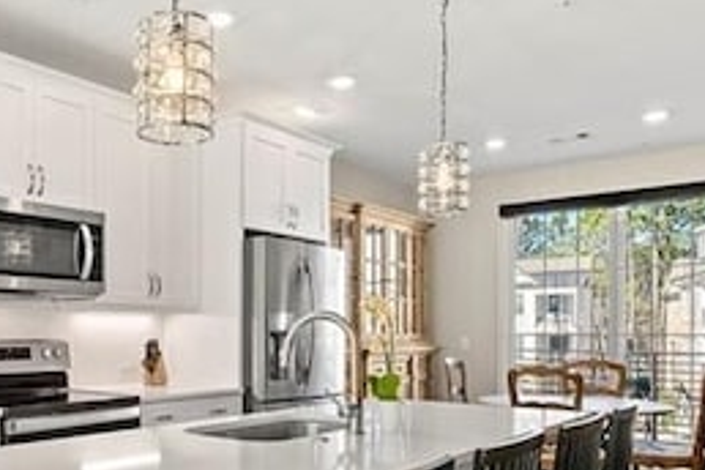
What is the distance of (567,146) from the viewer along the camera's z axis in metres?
6.68

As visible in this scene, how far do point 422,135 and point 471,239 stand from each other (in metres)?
1.83

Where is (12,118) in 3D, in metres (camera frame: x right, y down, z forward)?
(-1.62, -0.56, 3.57)

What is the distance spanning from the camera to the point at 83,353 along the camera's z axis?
4.22 metres

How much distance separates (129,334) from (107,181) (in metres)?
1.00

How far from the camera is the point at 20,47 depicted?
3950 mm

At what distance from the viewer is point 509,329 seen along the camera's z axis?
24.4ft

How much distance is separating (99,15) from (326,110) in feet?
6.73

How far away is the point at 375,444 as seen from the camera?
2342mm

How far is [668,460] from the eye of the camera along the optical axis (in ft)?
17.3

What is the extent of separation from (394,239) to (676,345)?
2.38 metres

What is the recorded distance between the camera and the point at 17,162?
3.57 meters

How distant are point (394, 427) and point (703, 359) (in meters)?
4.82

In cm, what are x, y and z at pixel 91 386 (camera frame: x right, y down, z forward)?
(-147, 85, 418)

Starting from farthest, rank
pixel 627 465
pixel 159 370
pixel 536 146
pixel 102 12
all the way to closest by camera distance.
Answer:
1. pixel 536 146
2. pixel 159 370
3. pixel 102 12
4. pixel 627 465

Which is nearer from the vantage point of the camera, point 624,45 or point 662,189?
point 624,45

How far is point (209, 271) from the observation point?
15.1 ft

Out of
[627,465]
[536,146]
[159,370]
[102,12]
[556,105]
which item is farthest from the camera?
[536,146]

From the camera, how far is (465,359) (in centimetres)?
753

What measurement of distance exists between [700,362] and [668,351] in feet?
0.78

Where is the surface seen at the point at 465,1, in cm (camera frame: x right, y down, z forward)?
(45, -101, 381)

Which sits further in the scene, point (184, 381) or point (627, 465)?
point (184, 381)

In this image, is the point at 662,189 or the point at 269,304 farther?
the point at 662,189
